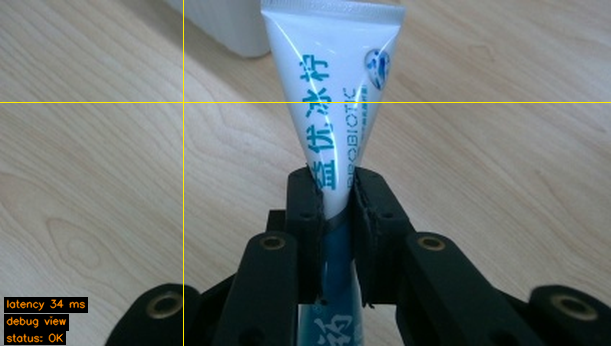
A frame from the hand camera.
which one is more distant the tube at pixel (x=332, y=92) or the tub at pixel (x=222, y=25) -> Looking at the tube at pixel (x=332, y=92) and the tub at pixel (x=222, y=25), the one further back is the tub.
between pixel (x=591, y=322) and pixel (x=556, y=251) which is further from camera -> When pixel (x=591, y=322) and pixel (x=556, y=251) are compared by camera distance, the farther is pixel (x=556, y=251).
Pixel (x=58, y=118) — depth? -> Seen from the camera, pixel (x=58, y=118) lies at a depth of 21.1 cm.
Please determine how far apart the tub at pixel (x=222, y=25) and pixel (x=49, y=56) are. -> In the real scene, the tub at pixel (x=222, y=25) and pixel (x=49, y=56) are separated by 13.4 cm, point to point.
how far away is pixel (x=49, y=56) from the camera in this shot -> Seen from the camera, pixel (x=49, y=56) lies at a depth of 22.1 cm.
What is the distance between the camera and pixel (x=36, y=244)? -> The z-distance from the camera to pixel (x=36, y=244) is 19.3 cm.
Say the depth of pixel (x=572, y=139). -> In camera coordinates, pixel (x=572, y=139) has a depth of 22.0 cm.
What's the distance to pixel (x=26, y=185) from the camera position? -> The camera is separated from pixel (x=26, y=185) by 20.1 cm.
